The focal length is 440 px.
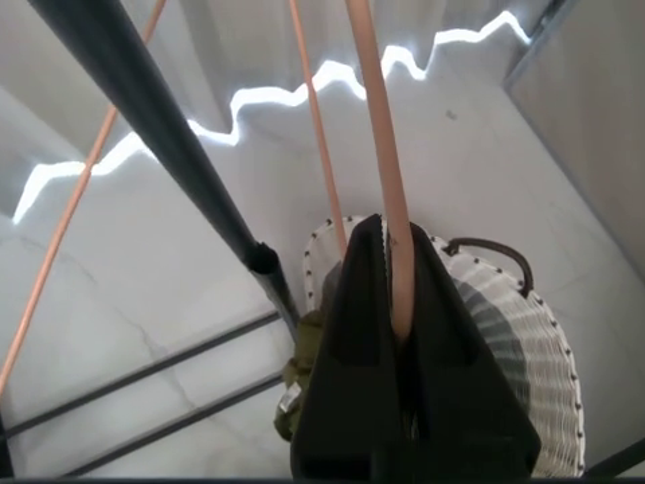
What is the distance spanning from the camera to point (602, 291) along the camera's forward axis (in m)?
1.144

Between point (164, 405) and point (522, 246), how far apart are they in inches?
39.79

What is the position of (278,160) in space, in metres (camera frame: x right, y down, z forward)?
(-0.120, -0.230, 1.238)

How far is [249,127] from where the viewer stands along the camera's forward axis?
4.147 ft

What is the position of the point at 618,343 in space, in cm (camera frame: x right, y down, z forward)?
(79.6, 27.3, 110.6)

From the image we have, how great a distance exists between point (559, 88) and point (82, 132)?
1260 millimetres

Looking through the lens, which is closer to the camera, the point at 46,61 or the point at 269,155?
the point at 46,61

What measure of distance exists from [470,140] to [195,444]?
3.627 feet

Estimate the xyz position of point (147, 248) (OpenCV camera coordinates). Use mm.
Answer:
(-453, 15, 1159)

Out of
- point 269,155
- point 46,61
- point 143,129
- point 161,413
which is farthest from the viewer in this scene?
point 269,155

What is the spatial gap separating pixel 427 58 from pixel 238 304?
2.989 ft

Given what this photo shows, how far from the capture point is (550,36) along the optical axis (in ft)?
3.766

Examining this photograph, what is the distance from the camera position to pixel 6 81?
870mm

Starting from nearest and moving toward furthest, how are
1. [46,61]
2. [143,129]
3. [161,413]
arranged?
[143,129], [46,61], [161,413]

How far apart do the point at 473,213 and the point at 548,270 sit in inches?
10.20

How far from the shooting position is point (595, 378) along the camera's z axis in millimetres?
1080

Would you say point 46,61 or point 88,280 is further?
point 88,280

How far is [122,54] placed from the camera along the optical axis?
139mm

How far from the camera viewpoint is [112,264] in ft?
3.755

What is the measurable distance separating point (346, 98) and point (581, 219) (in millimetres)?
776

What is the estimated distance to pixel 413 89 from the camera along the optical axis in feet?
4.350

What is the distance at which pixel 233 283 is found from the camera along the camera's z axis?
113.3cm

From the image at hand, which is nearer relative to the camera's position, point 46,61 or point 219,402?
point 46,61
